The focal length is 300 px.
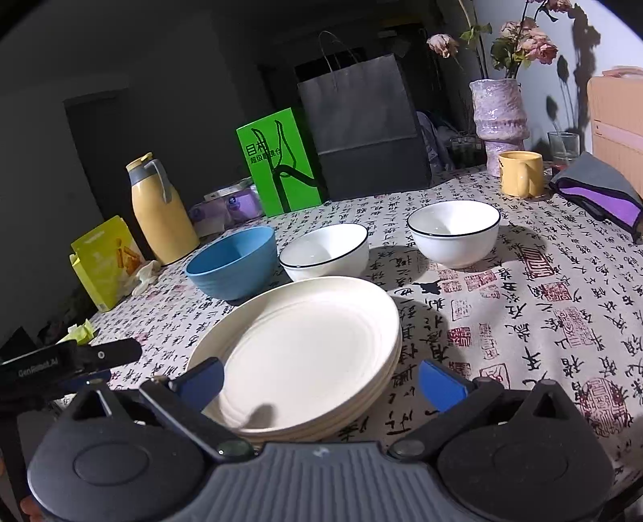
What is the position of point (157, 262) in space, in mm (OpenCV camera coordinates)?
(-469, -79, 756)

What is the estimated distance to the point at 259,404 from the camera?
0.246 m

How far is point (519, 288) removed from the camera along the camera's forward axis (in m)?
0.273

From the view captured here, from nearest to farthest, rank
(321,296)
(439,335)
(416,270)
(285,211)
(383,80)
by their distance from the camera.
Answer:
1. (439,335)
2. (321,296)
3. (416,270)
4. (383,80)
5. (285,211)

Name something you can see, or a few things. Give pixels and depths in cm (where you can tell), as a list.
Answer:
- blue bowl (233, 261)
- calligraphy-print tablecloth (542, 321): 22.5 cm
- cream plates (305, 345): 29.5 cm

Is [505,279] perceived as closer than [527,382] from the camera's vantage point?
No

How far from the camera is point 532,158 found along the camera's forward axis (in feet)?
1.512

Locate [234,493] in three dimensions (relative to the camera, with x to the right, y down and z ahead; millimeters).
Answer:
(-16, 36, 43)

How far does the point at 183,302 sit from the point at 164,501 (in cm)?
52.2

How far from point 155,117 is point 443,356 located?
3.698 metres

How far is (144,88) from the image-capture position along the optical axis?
7.858 ft

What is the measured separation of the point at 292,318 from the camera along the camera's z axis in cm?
32.9

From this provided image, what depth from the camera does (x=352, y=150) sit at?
663 mm

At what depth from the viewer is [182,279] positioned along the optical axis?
61.8 cm

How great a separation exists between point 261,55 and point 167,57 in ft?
4.232

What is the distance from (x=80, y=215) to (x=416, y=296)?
3127 mm

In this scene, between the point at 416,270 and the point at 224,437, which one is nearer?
the point at 224,437

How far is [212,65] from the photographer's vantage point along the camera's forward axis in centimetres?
227.9
